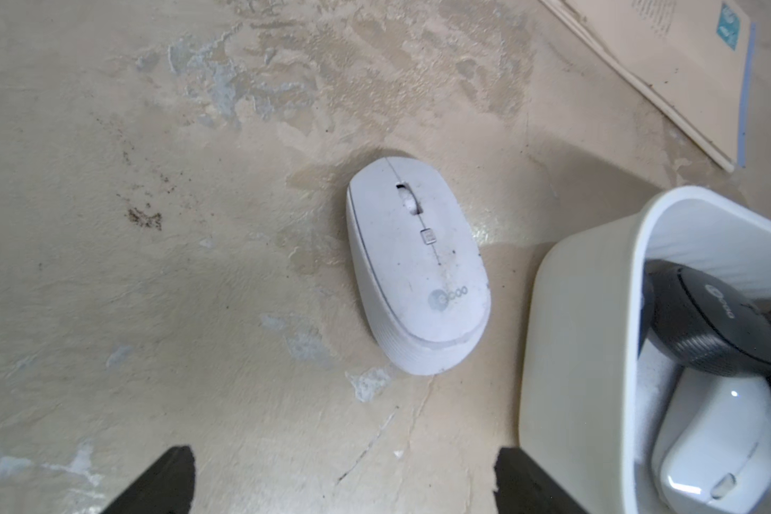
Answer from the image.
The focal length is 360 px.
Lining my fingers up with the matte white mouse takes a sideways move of 2.8 centimeters right.
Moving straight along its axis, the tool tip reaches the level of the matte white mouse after 7.3 centimeters.
